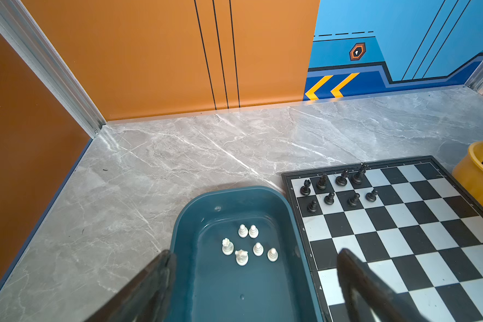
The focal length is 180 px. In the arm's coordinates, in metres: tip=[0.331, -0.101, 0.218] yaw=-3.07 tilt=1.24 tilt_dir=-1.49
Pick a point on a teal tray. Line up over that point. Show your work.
Teal tray: at (184, 221)
Where the gripper would land: (254, 312)
Error right in the picture ~ -0.100 m
Error up in the picture ~ 0.091 m
Picture right, in the arm's axes = (cos(yaw), sin(yaw)) = (cos(-3.07), sin(-3.07)) = (-0.997, -0.072)
Picture up, in the arm's axes = (-sin(yaw), cos(yaw)) = (0.072, -0.997)
Move = error right * picture right + error up * picture up = -0.100 * (-0.997, -0.072) + 0.091 * (0.072, -0.997) = (0.106, -0.084) m
Target = tip + move = (0.331, -0.101) + (0.106, -0.084) = (0.437, -0.185) m
Length of the move = sqrt(0.106**2 + (-0.084)**2) = 0.135 m
Lined up before the move (within 0.02 m)? 0.135 >= 0.02, so no
